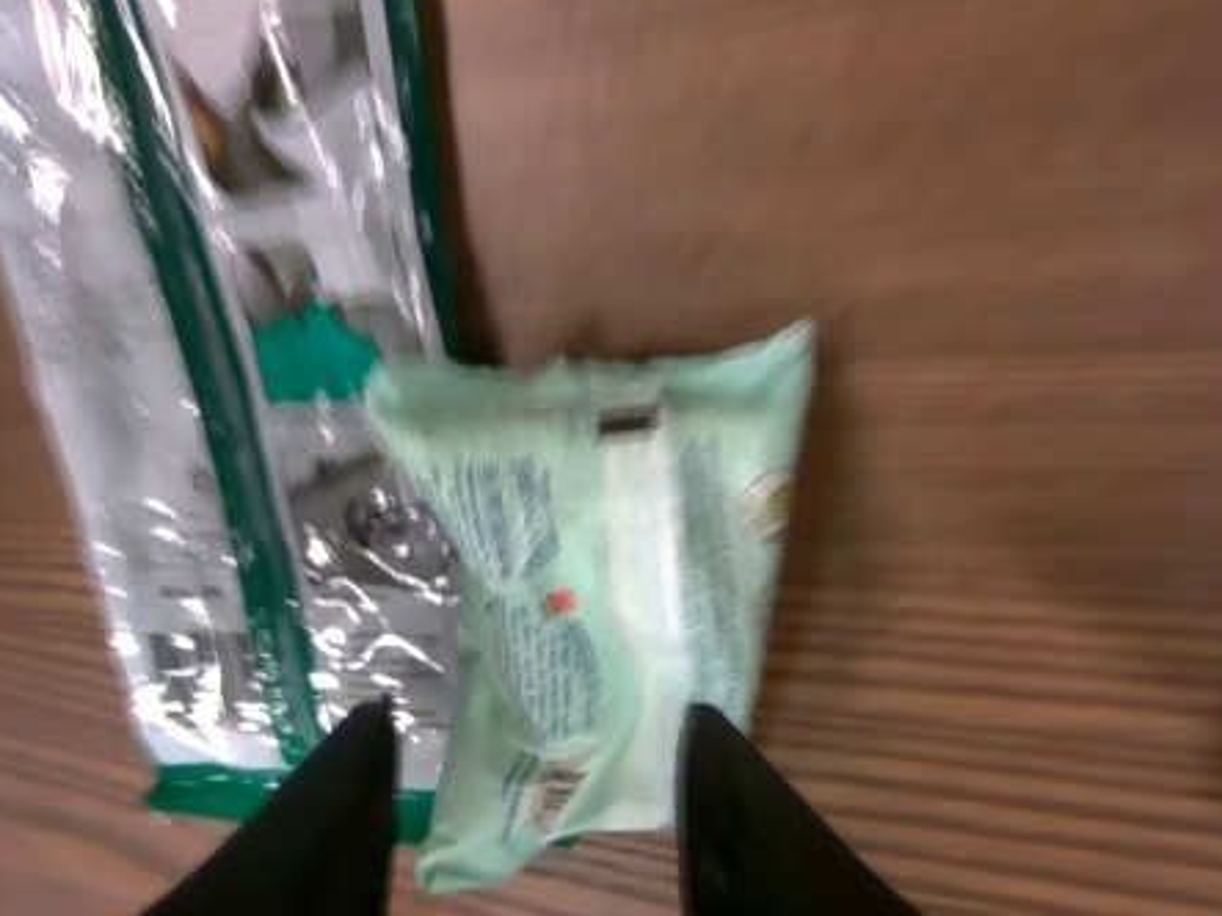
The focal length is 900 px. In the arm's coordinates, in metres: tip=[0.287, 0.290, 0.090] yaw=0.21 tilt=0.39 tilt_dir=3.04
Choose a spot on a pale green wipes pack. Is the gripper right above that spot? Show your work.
Pale green wipes pack: pixel (597, 473)
Where the gripper would land: (680, 513)
Gap right in the image ≈ -0.014 m
Gap up in the image ≈ 0.006 m
Image right, in the arm's axes = (cos(yaw), sin(yaw)) = (cos(0.21), sin(0.21)) = (0.978, 0.208)
Image up, in the arm's axes = (-sin(yaw), cos(yaw)) = (-0.208, 0.978)
Move = gap right * image right + gap up * image up = -0.014 * (0.978, 0.208) + 0.006 * (-0.208, 0.978) = (-0.015, 0.003) m
Goal = tip + move = (0.287, 0.290) + (-0.015, 0.003) = (0.272, 0.293) m
Length of the move = sqrt((-0.015)^2 + 0.003^2) = 0.015 m
Lined up (within 0.02 m)? 0.015 < 0.02, so yes
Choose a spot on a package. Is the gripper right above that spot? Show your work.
Package: pixel (180, 64)
Where the gripper would land: (680, 513)
Gap right in the image ≈ -0.118 m
Gap up in the image ≈ 0.076 m
Image right, in the arm's axes = (cos(yaw), sin(yaw)) = (cos(0.21), sin(0.21)) = (0.978, 0.208)
Image up, in the arm's axes = (-sin(yaw), cos(yaw)) = (-0.208, 0.978)
Move = gap right * image right + gap up * image up = -0.118 * (0.978, 0.208) + 0.076 * (-0.208, 0.978) = (-0.131, 0.050) m
Goal = tip + move = (0.287, 0.290) + (-0.131, 0.050) = (0.156, 0.340) m
Length of the move = sqrt((-0.131)^2 + 0.050^2) = 0.140 m
Lined up (within 0.02 m)? 0.140 >= 0.02, so no
